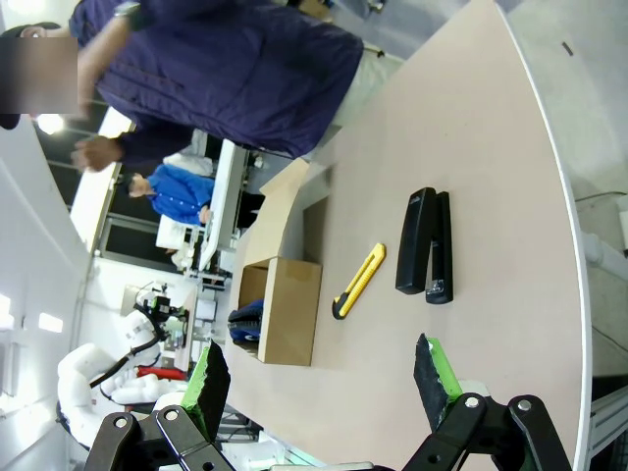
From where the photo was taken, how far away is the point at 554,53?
1002 millimetres

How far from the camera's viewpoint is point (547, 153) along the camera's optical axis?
0.857 feet

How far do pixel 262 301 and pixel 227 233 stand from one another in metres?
1.50

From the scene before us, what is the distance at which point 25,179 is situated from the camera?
7.682 feet

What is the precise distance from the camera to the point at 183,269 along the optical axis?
524.3 centimetres

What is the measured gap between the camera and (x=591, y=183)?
0.87 m

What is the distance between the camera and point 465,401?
3.64 inches

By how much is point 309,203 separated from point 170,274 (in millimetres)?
6051

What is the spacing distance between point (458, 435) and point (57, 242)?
4.68m

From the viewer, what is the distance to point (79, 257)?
4692 millimetres

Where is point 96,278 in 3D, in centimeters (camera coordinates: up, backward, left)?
(-61.2, -539.9, 379.8)

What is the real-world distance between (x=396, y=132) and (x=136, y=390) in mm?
2466

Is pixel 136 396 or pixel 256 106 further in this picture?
pixel 136 396

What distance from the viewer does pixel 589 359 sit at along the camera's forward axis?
19.9 centimetres

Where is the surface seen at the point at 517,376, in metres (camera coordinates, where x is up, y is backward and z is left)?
(-0.111, -0.249, -0.169)

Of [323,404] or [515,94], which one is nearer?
[515,94]

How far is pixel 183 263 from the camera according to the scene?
16.587ft

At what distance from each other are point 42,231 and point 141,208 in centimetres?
319.6

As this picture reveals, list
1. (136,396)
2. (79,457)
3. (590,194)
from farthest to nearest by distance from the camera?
(79,457) > (136,396) > (590,194)

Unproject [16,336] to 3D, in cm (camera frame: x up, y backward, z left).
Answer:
(-89.2, -245.9, 286.1)

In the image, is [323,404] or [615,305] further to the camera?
[615,305]

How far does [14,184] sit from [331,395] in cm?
308.0

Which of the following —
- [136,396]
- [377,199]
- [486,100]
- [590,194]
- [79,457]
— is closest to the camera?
[486,100]
